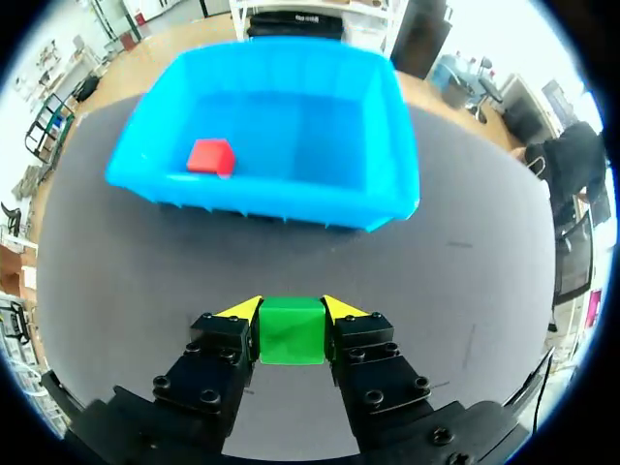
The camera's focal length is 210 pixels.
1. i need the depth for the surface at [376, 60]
About 5.5 inches
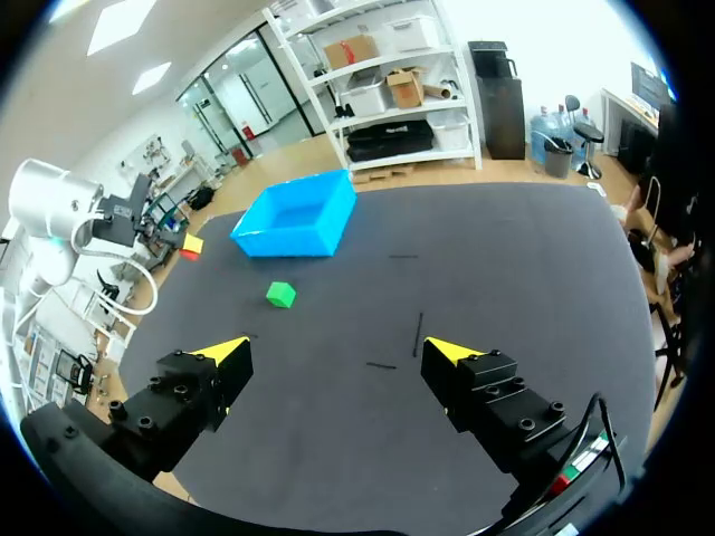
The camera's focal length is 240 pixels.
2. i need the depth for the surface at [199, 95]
About 125.3 inches
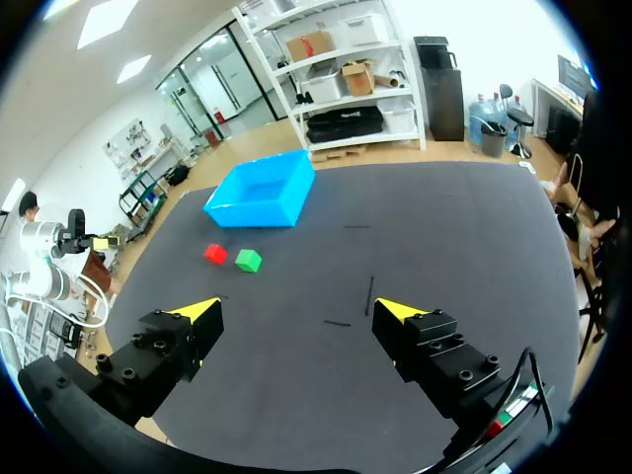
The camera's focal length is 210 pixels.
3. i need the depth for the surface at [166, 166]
About 151.0 inches
